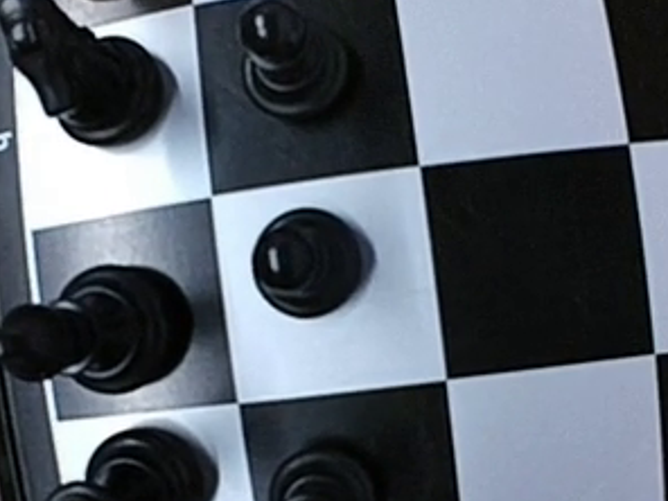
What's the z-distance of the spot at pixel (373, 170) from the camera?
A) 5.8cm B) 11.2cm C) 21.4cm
B)
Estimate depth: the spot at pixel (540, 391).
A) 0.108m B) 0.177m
A)
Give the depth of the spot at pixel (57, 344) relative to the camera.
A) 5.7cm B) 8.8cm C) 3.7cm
B)
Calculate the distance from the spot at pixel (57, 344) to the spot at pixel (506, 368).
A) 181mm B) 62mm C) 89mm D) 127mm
B)
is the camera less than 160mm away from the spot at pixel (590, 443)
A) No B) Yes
B)
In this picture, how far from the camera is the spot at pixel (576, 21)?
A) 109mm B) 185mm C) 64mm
A)
